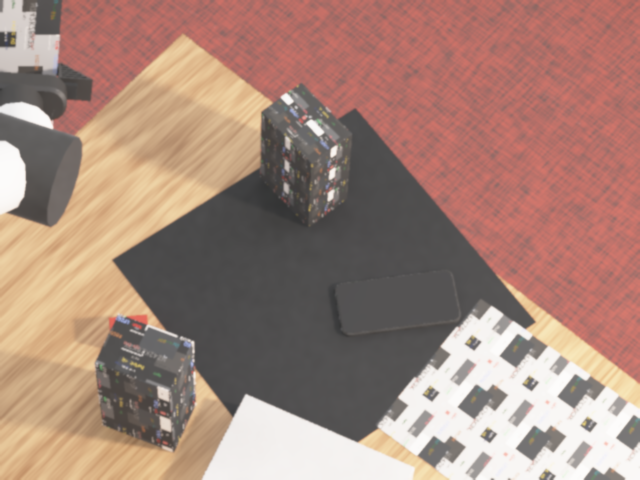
<question>How far do you reckon the box seen at (146, 382) is from point (374, 467)?</question>
<answer>0.30 metres</answer>
<question>what is distance of the box seen at (146, 382) to the camera</question>
<answer>2.61 metres</answer>
<question>Work out how far point (619, 252) is from the camera's viewpoint.</question>
<answer>3.89 metres</answer>
<question>In this image, is point (289, 424) over 1.9 metres away from the camera? Yes or no?</question>
<answer>yes</answer>
<question>In this picture, how far from the camera is point (484, 479)?</question>
<answer>2.76 metres</answer>
<question>How far away from the viewer does point (374, 467) sit?</question>
<answer>2.72 metres</answer>
